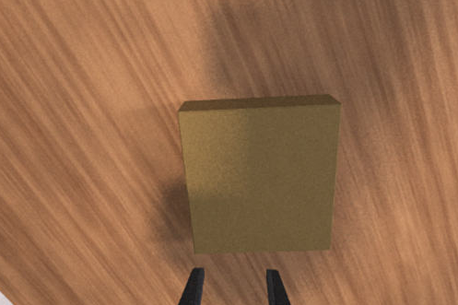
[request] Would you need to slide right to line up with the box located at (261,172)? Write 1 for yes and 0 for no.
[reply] 1
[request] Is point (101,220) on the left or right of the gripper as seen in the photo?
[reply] left
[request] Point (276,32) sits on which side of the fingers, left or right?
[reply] right
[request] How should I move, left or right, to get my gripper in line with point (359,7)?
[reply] right
